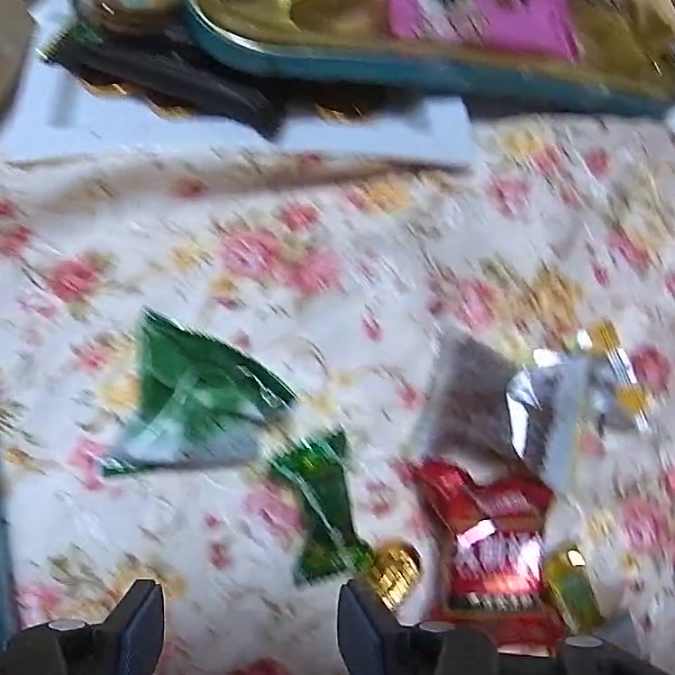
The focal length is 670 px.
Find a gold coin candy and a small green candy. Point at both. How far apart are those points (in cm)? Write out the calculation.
Gold coin candy: at (394, 570), depth: about 24.8 cm
Small green candy: at (322, 515), depth: about 24.4 cm
Gap across the image: about 3.6 cm
Depth gap = 24.8 - 24.4 = 0.4 cm
Distance = sqrt(gap across the image^2 + depth gap^2) = sqrt(3.6^2 + 0.4^2) = 3.6 cm
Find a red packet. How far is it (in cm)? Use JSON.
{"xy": [493, 555], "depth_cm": 22.9}
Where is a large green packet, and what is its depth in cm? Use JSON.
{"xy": [193, 402], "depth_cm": 24.2}
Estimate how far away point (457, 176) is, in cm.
29.4
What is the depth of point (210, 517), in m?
0.260
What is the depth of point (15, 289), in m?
0.280
